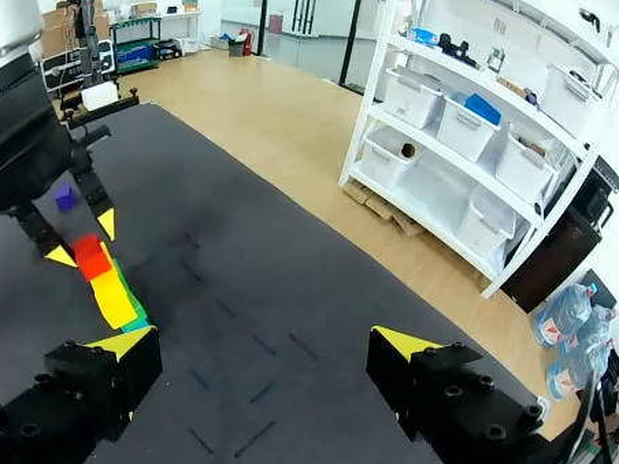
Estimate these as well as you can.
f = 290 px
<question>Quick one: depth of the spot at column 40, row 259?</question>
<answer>1 ft</answer>
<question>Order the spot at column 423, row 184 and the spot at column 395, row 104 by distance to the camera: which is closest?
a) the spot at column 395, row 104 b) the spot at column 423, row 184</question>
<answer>a</answer>
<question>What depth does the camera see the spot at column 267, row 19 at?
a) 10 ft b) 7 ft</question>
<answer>a</answer>
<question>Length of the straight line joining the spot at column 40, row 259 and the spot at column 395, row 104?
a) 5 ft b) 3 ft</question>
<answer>a</answer>
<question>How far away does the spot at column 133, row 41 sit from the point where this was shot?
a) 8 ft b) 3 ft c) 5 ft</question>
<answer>a</answer>
